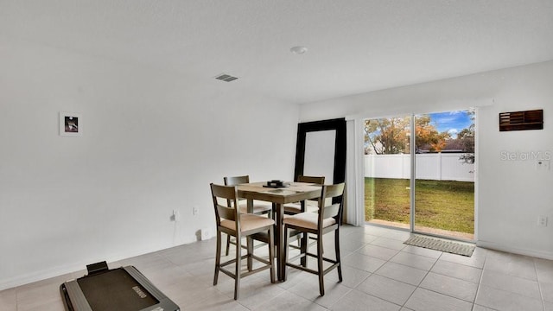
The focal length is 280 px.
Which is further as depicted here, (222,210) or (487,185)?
(487,185)

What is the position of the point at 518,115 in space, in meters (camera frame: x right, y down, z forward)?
(3.05, -0.51, 3.51)

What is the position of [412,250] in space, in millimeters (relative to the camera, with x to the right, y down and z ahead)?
(1788, 1255, 3656)

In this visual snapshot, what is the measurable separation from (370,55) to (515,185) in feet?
8.31

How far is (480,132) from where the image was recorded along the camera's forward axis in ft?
12.5

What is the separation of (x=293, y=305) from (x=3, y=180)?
2.94 metres

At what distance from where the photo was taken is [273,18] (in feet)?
7.56

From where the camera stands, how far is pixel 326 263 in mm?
3227

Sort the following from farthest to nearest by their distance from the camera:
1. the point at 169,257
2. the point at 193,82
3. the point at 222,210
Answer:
the point at 193,82 > the point at 169,257 > the point at 222,210

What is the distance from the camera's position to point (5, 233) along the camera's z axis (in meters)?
2.66

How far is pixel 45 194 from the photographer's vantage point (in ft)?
9.41

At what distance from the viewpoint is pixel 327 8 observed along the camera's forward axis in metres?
2.15

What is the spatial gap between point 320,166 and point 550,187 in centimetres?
321

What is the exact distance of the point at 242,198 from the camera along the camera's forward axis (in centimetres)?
286

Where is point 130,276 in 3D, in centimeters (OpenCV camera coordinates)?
(-106, 88, 203)

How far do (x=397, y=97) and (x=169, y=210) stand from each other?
389 cm

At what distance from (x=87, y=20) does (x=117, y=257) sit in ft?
8.42

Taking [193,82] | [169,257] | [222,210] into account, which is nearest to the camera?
[222,210]

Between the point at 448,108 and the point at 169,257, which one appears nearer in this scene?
the point at 169,257

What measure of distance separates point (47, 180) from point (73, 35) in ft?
4.85

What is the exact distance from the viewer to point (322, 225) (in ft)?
8.47

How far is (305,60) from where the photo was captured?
10.9 feet
